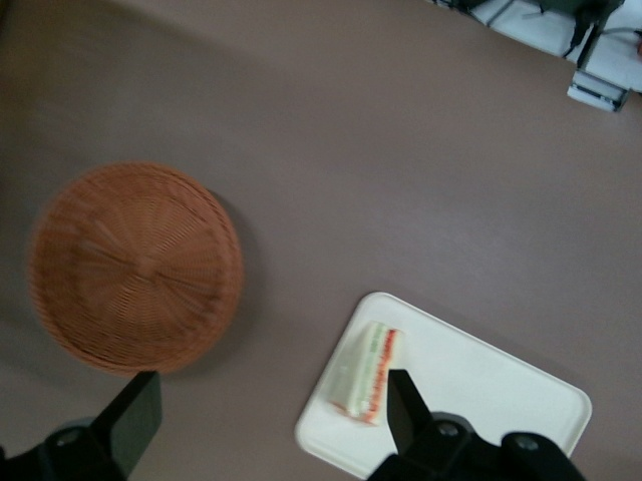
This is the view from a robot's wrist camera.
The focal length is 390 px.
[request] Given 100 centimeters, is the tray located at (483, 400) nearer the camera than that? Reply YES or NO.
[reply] YES
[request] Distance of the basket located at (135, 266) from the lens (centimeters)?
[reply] 56.7 centimeters
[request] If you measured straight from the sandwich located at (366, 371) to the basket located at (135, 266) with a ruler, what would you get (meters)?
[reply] 0.372 meters
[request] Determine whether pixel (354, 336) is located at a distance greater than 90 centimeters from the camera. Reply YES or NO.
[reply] NO
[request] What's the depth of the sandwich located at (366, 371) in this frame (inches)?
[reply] 22.6 inches
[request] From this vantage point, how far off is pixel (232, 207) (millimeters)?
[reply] 577 millimeters
